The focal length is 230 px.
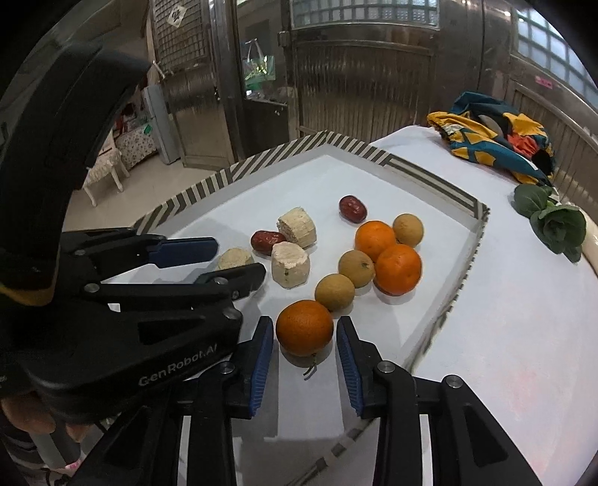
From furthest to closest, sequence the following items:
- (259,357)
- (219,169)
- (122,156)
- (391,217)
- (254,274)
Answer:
1. (122,156)
2. (219,169)
3. (391,217)
4. (254,274)
5. (259,357)

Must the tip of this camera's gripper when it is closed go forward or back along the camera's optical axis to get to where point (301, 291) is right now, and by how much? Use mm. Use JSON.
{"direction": "forward", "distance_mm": 30}

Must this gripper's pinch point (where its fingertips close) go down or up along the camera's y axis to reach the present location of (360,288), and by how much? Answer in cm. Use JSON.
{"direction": "up", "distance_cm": 2.0}

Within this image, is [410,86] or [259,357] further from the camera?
[410,86]

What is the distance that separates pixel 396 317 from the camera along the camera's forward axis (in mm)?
143

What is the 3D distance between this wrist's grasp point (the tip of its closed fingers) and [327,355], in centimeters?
2.3

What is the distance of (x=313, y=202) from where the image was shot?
221mm

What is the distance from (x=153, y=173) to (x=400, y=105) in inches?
100.14

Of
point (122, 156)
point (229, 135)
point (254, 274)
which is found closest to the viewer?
point (254, 274)

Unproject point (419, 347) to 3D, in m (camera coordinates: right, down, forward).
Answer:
(0.072, 0.050, 0.121)

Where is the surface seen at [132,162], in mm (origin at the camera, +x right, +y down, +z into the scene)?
(-2189, -1341, 2160)

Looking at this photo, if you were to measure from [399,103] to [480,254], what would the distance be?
615 millimetres

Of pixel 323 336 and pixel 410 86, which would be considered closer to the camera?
pixel 323 336

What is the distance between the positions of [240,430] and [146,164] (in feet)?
10.727

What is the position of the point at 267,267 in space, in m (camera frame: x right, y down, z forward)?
(-0.026, 0.001, 0.172)

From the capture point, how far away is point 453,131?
0.301 m

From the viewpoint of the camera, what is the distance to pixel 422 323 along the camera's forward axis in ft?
0.455

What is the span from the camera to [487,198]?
23.5 cm

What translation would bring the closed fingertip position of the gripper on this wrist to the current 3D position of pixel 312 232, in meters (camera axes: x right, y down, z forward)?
(0.007, -0.061, 0.039)

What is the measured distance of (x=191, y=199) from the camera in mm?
196

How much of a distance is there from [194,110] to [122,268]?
2.057 metres

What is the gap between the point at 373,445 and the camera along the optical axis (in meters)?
0.095

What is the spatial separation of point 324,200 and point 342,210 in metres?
0.031

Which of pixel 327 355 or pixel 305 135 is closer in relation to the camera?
pixel 327 355

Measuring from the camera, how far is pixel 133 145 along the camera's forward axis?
203.7 cm

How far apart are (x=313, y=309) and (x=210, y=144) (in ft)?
6.768

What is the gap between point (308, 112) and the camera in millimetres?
860
